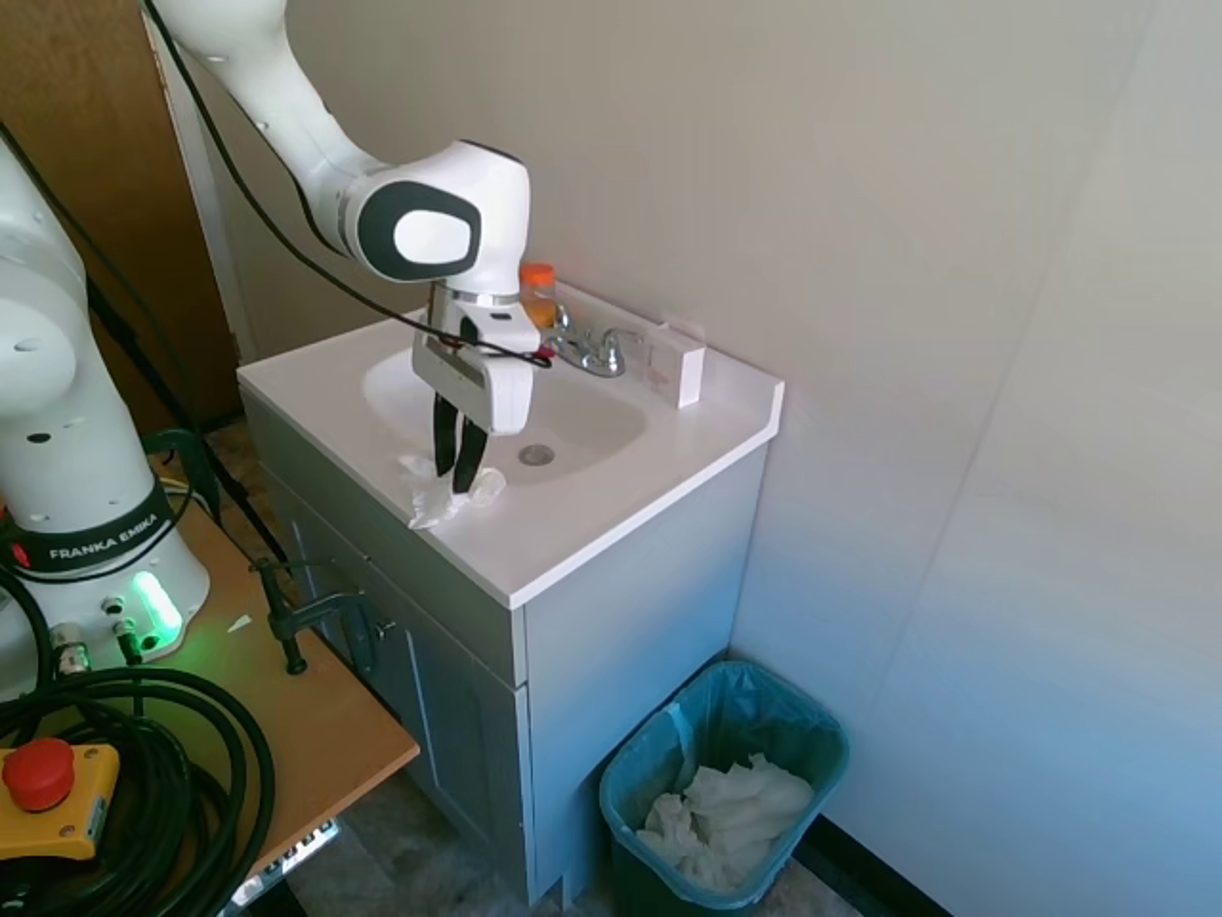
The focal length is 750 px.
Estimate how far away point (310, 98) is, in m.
0.659
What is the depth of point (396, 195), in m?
0.627
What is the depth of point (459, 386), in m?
0.765
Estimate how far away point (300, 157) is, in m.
0.678
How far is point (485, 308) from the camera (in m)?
0.724
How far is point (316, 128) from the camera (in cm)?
67.4
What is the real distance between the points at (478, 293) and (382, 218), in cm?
12.1
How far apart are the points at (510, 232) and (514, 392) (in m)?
0.151
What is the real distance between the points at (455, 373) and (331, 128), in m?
0.248
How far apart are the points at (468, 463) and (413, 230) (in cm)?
25.2
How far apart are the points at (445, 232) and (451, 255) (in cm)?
2.1
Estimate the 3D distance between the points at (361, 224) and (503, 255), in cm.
13.5
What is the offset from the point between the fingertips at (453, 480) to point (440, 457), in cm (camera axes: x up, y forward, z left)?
2.5, 0.6, 1.6
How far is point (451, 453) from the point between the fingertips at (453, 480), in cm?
3.3
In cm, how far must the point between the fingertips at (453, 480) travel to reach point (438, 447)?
4.0
